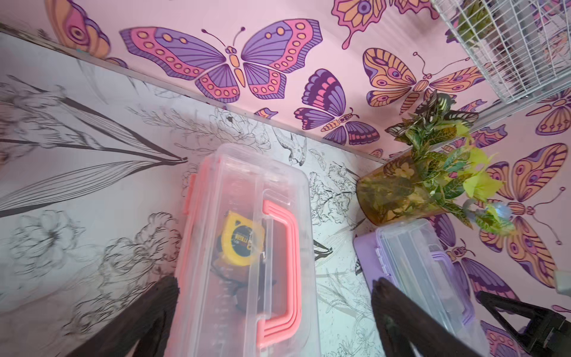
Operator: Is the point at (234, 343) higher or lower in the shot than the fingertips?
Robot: In the shot, the point at (234, 343) appears lower than the fingertips.
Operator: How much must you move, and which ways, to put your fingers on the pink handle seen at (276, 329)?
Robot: The move that takes the tool tip to the pink handle seen at (276, 329), in its own frame, is 0.0 centimetres to the right, 12.3 centimetres down and 4.6 centimetres forward.
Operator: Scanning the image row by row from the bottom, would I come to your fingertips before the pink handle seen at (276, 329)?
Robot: No.
